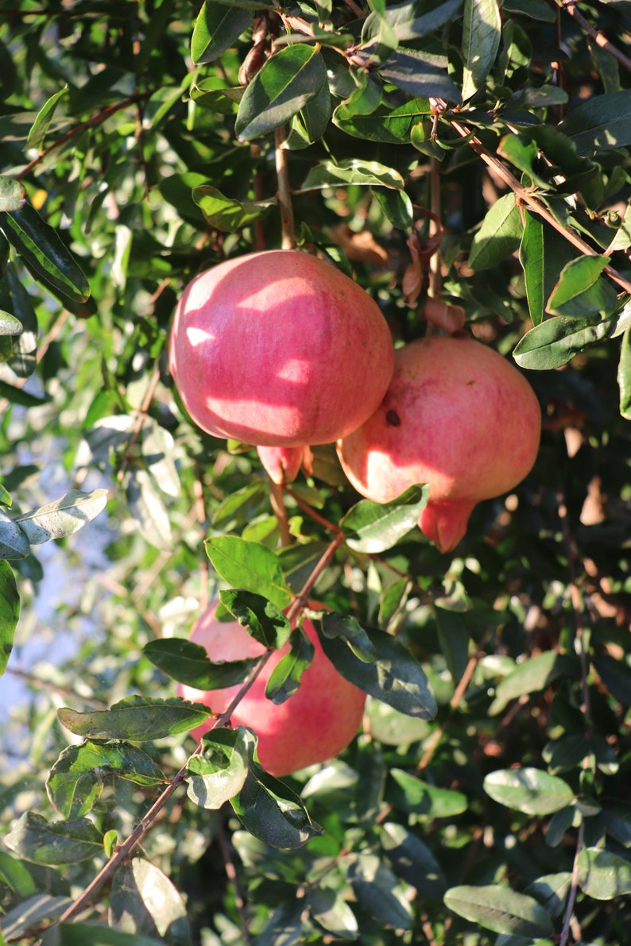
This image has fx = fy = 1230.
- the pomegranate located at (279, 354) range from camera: 45 centimetres
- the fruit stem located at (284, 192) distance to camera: 51 centimetres
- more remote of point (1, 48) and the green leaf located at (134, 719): point (1, 48)
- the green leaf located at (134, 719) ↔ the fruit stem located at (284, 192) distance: 22 centimetres
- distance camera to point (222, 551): 47 centimetres
